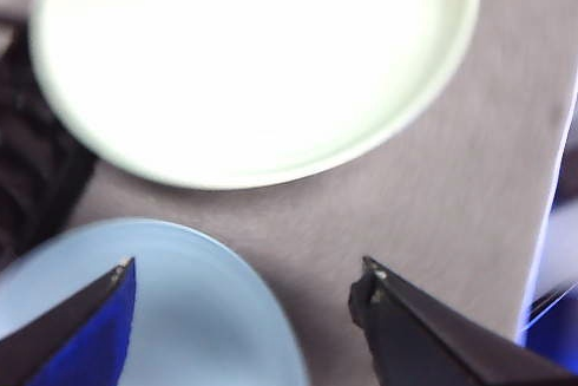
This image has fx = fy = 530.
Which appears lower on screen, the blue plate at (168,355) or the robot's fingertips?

the blue plate at (168,355)

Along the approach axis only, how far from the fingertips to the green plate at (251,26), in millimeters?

214 mm

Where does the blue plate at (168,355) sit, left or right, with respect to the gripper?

left

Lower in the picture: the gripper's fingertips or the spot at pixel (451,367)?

the spot at pixel (451,367)

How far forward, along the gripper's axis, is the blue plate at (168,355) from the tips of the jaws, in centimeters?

13.4 cm

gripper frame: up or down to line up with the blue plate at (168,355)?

down

